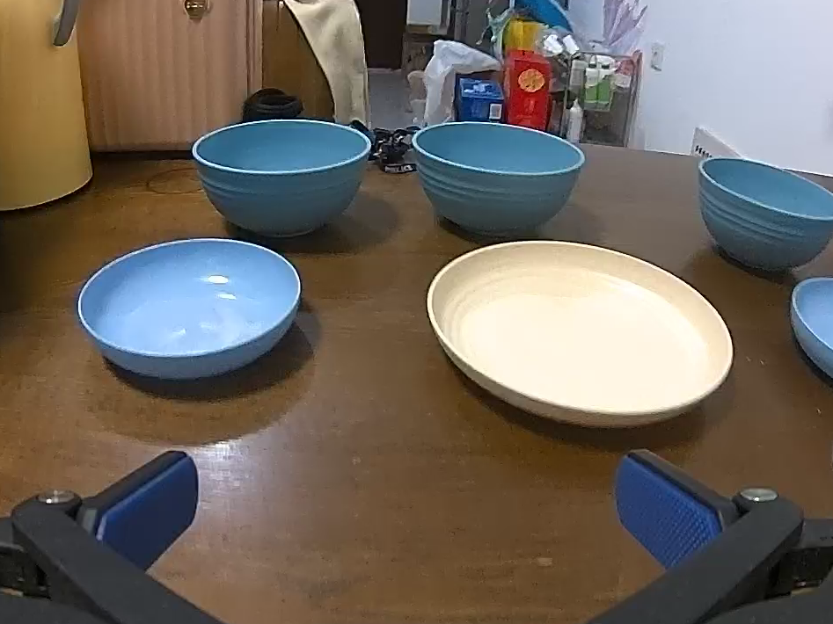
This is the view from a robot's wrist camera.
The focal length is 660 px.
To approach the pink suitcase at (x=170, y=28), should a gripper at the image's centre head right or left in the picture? Left.
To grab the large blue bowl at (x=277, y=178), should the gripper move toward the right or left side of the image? Left.
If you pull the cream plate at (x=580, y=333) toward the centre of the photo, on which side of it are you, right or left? Left.
